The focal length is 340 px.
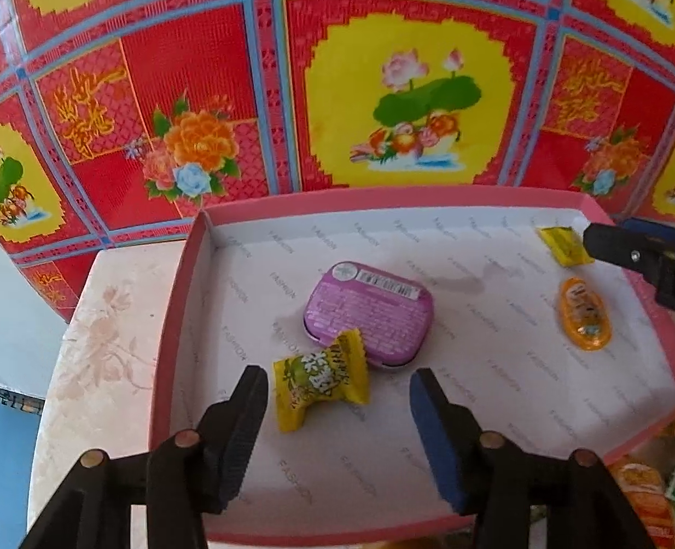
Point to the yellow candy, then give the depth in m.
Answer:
(564, 246), 0.186 m

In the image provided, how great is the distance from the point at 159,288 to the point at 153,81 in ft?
0.398

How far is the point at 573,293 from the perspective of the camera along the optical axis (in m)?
0.160

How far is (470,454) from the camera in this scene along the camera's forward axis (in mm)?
68

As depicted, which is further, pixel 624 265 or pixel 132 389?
pixel 132 389

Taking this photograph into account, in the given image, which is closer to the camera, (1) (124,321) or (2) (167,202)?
(1) (124,321)

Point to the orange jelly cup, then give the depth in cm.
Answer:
(584, 314), 14.8 cm

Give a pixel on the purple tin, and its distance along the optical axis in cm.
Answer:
[370,314], 15.1 cm

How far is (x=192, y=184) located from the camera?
185mm

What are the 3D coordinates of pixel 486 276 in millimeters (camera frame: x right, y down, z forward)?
(89, 0, 187)

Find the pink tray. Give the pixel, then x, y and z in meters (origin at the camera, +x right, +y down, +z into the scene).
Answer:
(170, 330), at (-0.075, 0.025, 0.135)

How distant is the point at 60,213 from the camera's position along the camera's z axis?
0.593ft

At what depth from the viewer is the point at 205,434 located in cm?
7.6

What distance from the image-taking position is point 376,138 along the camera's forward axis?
0.173m

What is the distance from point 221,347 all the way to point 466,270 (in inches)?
5.70

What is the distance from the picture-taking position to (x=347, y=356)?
0.446ft

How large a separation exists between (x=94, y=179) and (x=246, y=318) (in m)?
0.137

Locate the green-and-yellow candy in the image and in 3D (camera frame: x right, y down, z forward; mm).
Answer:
[320,380], at (-7, 42, 128)

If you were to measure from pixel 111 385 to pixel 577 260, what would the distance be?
0.291 m

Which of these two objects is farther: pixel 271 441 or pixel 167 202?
pixel 167 202

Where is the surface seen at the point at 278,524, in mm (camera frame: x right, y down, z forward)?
(-24, 101, 107)

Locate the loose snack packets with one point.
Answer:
(646,495)

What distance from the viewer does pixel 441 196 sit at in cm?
19.9
